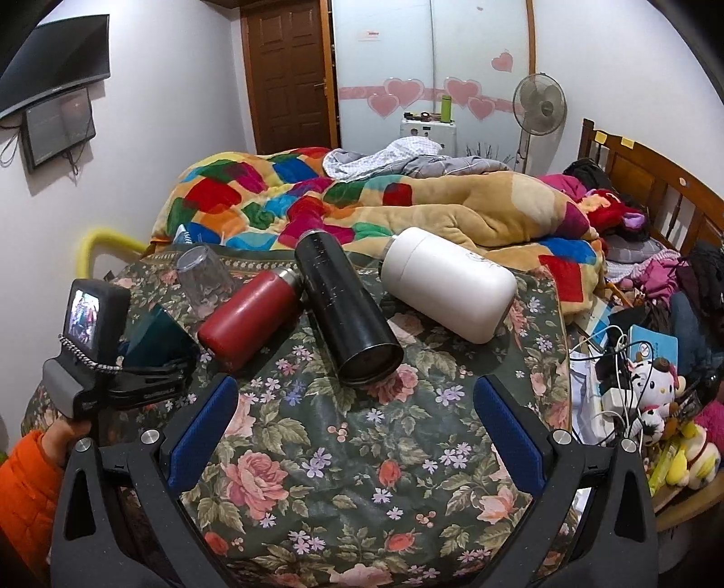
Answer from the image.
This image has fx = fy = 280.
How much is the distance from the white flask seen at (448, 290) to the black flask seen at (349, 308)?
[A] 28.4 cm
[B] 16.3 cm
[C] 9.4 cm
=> C
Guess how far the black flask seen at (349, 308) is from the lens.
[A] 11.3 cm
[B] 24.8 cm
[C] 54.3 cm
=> B
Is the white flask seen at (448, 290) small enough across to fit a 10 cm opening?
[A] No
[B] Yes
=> B
